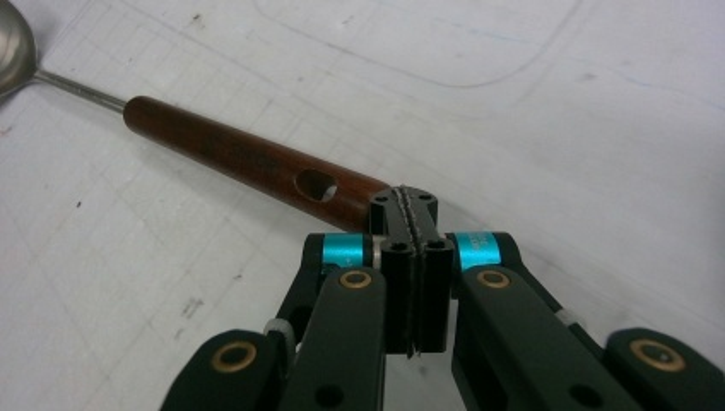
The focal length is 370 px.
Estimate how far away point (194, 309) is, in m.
0.13
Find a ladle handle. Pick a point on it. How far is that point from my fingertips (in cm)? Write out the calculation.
Where the fingertips would meet: pixel (391, 226), depth ≈ 11.2 cm
Ladle handle: pixel (240, 158), depth ≈ 13.3 cm
Ahead = object depth − fingertip depth = 13.3 − 11.2 = 2.1 cm
Right of the fingertips ≈ -5.2 cm
Down from the fingertips ≈ -2.3 cm
Straight-line distance = √(ahead² + right² + down²) = √(2.1² + (-5.2)² + (-2.3)²) = 6.1 cm
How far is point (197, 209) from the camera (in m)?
0.15
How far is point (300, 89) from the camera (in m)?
0.15
